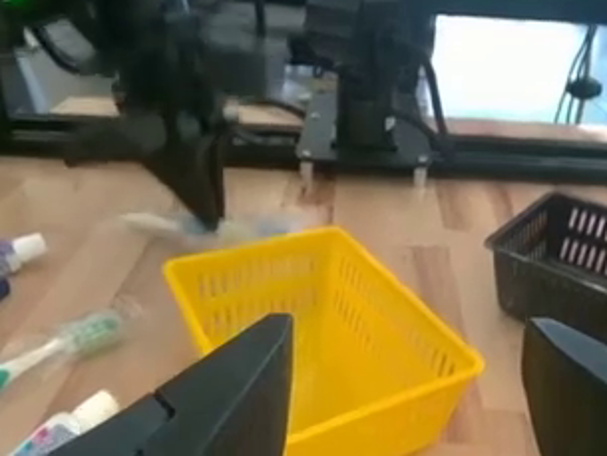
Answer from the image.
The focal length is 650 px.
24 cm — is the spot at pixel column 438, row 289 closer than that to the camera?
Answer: no
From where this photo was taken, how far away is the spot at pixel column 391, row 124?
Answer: 61.4 cm, roughly.
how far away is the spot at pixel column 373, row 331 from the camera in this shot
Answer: 37.2 cm from the camera.
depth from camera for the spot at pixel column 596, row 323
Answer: About 37.3 cm.
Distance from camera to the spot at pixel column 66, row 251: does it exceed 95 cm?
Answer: no
